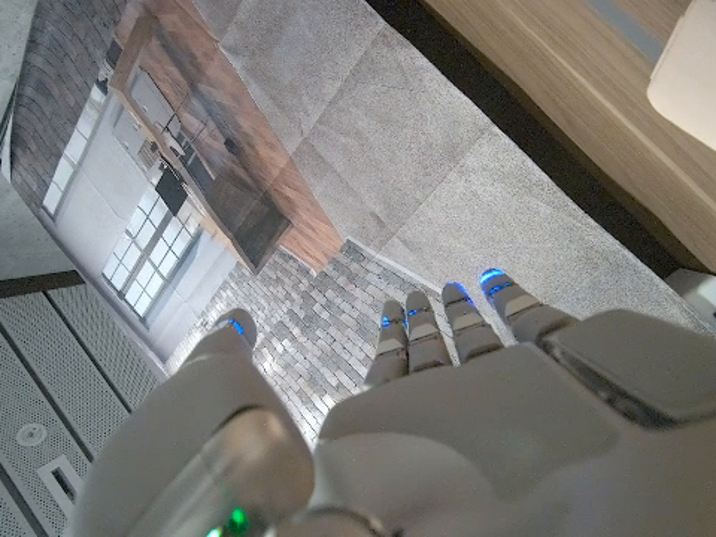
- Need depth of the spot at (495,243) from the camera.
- 49.3 cm
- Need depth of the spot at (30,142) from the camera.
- 77.5 cm
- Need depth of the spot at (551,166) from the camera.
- 50.1 cm
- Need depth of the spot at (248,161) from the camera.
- 59.9 cm
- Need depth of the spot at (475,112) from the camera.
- 48.2 cm
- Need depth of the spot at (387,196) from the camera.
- 53.1 cm
